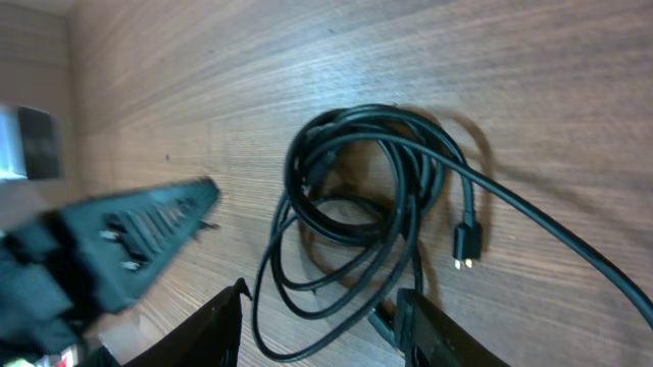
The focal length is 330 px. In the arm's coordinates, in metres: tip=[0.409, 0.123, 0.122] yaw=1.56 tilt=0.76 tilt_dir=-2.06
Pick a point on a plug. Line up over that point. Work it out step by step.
Plug: at (467, 234)
Spot straight below the gripper: (461, 228)
Offset right in the image ≈ 0.003 m
Offset up in the image ≈ -0.004 m
Image right, in the arm's axes = (cos(yaw), sin(yaw)) = (cos(1.56), sin(1.56)) = (0.011, 1.000)
Image up, in the arm's axes = (-sin(yaw), cos(yaw)) = (-1.000, 0.011)
Move = offset right × image right + offset up × image up = 0.003 × (0.011, 1.000) + (-0.004) × (-1.000, 0.011) = (0.004, 0.003) m
Target = tip + move = (0.409, 0.123) + (0.004, 0.003) = (0.413, 0.126) m
Length of the move = √(0.004² + 0.003²) = 0.005 m
Lined up before the move (within 0.02 m)? 0.005 < 0.02, so yes
